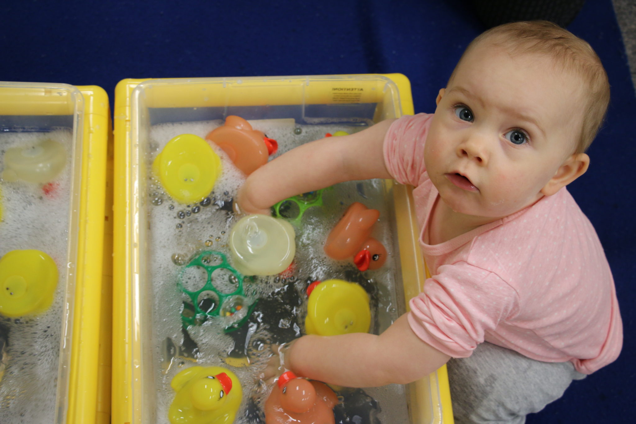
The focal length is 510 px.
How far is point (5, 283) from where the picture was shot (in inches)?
24.5

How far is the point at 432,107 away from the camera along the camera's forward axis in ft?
3.57

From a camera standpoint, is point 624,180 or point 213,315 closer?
point 213,315

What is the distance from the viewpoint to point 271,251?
68cm

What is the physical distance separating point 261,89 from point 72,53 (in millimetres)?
535

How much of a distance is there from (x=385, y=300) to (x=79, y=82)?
76 centimetres

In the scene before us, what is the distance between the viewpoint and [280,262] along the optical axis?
68cm

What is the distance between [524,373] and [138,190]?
552 mm

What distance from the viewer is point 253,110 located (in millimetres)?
782

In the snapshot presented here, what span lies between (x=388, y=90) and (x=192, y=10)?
58cm

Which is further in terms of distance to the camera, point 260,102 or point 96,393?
point 260,102

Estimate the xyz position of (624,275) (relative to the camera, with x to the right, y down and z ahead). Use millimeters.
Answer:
(599, 124, 987)

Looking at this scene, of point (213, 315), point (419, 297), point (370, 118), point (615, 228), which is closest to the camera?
point (419, 297)

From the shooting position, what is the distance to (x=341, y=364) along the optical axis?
0.59m

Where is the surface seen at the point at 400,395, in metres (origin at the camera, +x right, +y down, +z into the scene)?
(0.11, 0.24, 0.65)

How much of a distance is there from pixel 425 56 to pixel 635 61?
485 mm

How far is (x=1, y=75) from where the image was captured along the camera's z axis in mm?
998

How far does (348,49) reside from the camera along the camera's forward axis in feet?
3.69

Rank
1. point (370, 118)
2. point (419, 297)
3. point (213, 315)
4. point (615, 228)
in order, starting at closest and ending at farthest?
point (419, 297) < point (213, 315) < point (370, 118) < point (615, 228)

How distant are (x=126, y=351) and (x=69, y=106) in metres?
0.34

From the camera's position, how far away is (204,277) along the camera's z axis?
688 millimetres

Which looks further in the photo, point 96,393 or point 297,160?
point 297,160

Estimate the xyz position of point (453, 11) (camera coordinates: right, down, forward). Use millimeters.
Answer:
(316, -467, 1181)
